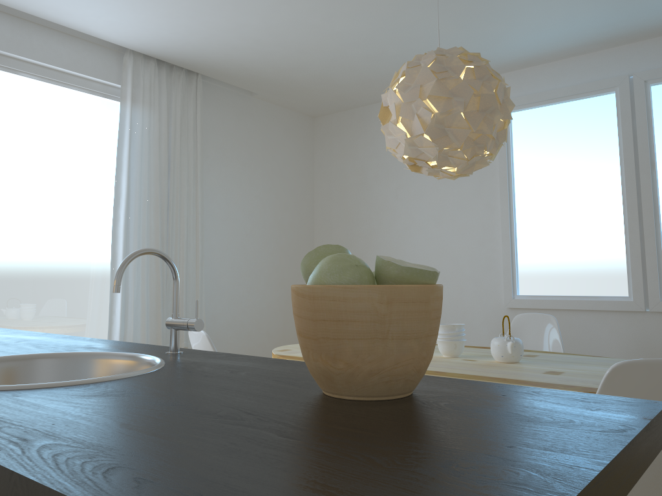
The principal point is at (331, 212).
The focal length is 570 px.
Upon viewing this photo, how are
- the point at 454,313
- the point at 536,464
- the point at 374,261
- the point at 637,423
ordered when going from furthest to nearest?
the point at 374,261 → the point at 454,313 → the point at 637,423 → the point at 536,464

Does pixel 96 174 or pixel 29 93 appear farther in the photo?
pixel 96 174

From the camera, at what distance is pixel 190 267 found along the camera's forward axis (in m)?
4.26

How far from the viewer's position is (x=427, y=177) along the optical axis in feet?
15.7

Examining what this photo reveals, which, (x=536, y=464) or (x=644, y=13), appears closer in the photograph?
(x=536, y=464)

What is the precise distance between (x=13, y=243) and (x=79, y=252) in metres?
0.42

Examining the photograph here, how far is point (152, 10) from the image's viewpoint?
340cm

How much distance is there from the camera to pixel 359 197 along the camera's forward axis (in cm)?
521

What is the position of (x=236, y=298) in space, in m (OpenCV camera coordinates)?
(-0.77, 0.70, 4.67)

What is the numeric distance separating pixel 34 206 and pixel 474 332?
10.6ft

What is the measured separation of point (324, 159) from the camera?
5.52 metres

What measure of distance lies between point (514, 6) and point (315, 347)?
3.19 meters

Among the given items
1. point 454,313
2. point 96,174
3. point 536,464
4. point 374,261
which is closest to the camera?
point 536,464

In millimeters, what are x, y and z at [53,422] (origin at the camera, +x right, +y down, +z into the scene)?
(-292, 221, 602)

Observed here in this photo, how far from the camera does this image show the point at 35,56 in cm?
355

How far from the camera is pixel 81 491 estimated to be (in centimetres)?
40

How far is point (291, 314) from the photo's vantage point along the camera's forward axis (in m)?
5.18

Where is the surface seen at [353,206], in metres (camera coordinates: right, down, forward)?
(0.21, -0.05, 5.25)

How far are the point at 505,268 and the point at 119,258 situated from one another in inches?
108

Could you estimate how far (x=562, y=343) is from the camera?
3.31 metres

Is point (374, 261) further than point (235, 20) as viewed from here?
Yes

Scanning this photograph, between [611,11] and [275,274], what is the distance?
3.23 m

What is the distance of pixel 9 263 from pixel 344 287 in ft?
11.0
